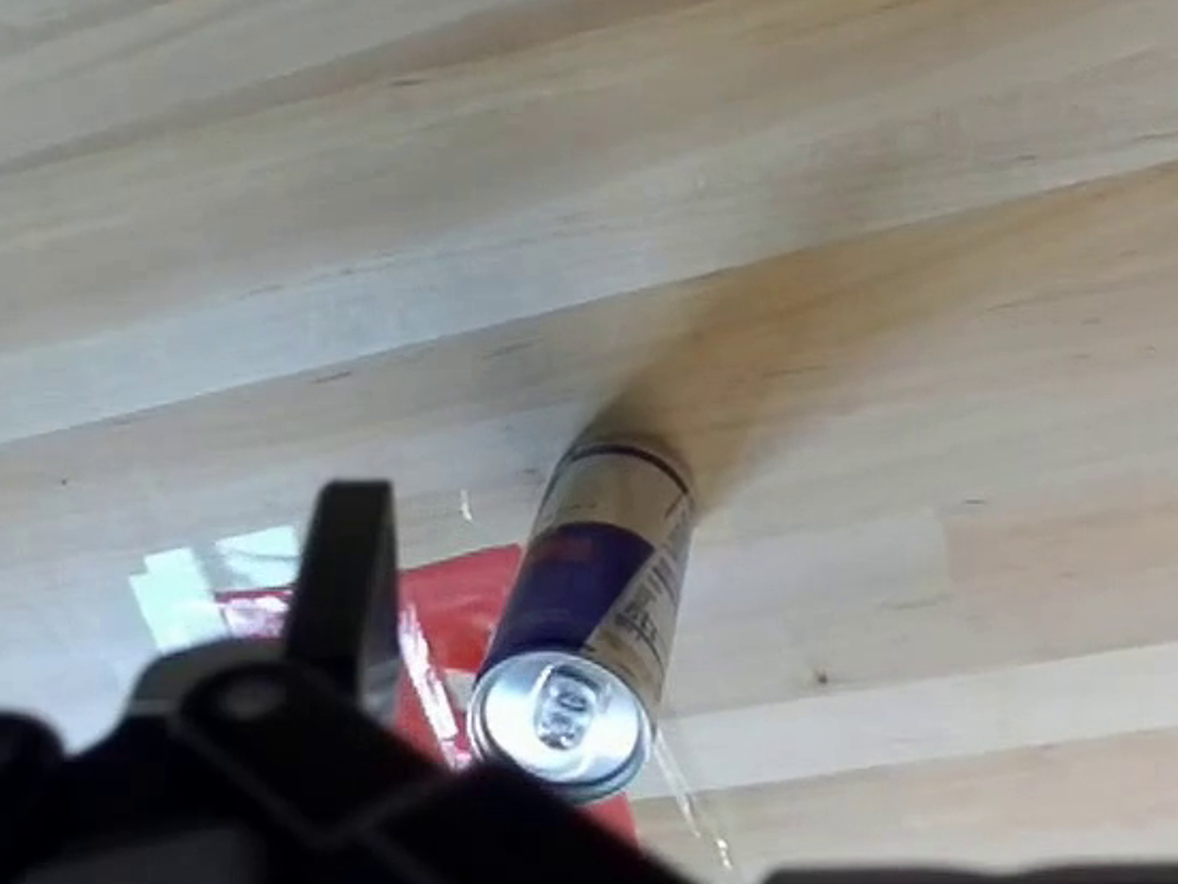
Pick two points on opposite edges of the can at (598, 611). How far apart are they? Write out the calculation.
Physical size ≈ 4.9 cm
Edge pixels: (514, 579), (670, 638)
Size in pixels = √((670 - 514)² + (638 - 579)²) = 167 px
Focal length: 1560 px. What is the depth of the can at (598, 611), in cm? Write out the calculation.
Distance from the camera = focal length · physical size / size in pixels = 1560 · 4.9 / 167 = 45.8 cm
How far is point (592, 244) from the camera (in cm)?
51.4
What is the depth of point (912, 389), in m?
0.512
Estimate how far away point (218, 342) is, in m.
0.557
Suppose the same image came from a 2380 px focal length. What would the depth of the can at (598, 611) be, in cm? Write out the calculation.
Distance from the camera = focal length · physical size / size in pixels = 2380 · 4.9 / 167 = 69.8 cm
